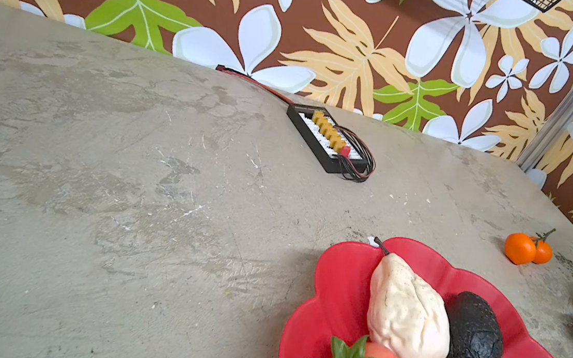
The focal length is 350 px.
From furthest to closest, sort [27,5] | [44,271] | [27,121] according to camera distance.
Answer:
[27,5]
[27,121]
[44,271]

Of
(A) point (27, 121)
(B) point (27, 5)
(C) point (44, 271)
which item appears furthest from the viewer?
(B) point (27, 5)

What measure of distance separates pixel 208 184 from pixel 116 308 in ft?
0.490

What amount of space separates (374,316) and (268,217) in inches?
6.06

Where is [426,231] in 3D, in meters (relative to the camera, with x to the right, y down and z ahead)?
(0.190, 0.066, 0.441)

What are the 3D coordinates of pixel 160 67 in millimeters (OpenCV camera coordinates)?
(-162, -139, 536)

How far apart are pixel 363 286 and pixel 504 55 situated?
628 mm

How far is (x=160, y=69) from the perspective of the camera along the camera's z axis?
533 millimetres

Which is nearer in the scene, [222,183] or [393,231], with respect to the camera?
[222,183]

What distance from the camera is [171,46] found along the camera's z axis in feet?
2.000

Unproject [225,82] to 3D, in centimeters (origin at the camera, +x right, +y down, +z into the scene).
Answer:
(-8.4, -13.2, 56.6)

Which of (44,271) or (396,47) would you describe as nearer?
(44,271)

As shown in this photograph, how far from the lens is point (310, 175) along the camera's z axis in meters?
0.453

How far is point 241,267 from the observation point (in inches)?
12.27

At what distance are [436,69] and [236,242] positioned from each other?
55.0 cm

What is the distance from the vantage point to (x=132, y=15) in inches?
22.90

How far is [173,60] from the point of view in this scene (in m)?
0.563

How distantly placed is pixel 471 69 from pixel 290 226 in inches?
21.74

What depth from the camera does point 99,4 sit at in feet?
1.873

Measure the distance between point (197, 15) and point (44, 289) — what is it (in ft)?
1.455

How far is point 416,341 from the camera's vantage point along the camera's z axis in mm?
235

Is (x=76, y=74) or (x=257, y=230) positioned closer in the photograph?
(x=257, y=230)

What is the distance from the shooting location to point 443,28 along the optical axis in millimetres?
626
